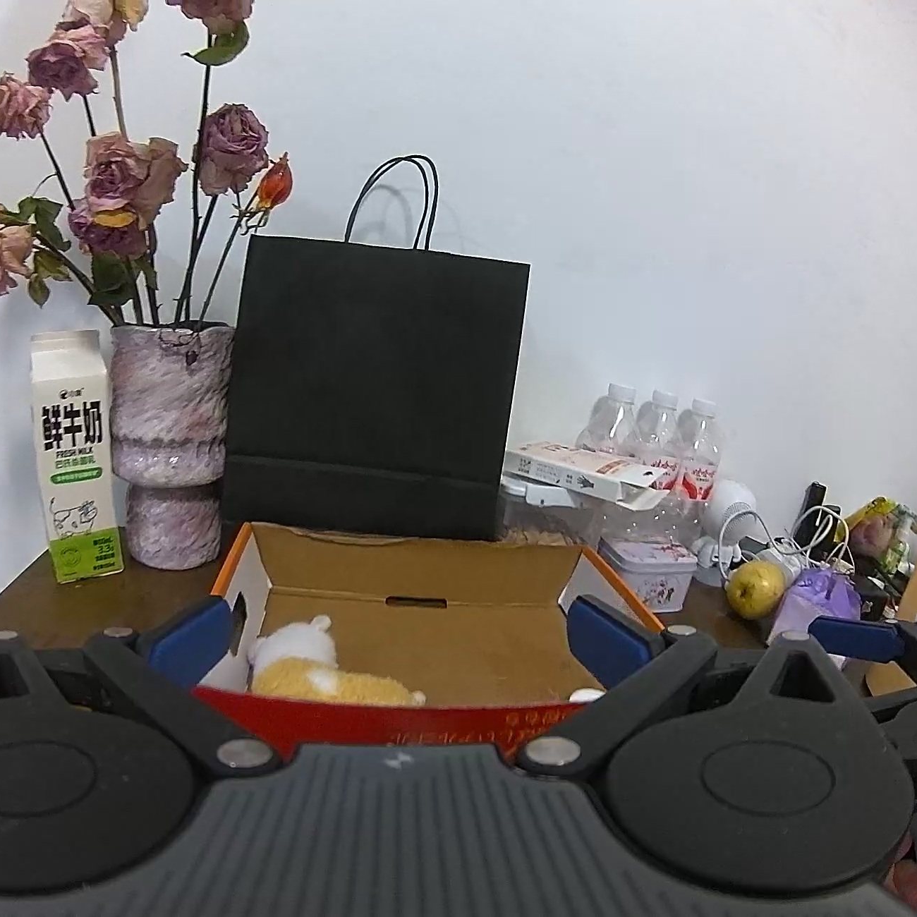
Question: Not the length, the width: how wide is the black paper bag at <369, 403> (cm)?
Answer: 25.0 centimeters.

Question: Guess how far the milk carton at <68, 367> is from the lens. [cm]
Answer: 39.5 centimeters.

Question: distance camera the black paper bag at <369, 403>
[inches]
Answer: 18.2 inches.

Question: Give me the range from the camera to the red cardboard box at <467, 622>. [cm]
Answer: 47.5 centimeters.

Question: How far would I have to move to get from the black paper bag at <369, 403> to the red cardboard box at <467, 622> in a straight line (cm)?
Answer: 22.1 centimeters.

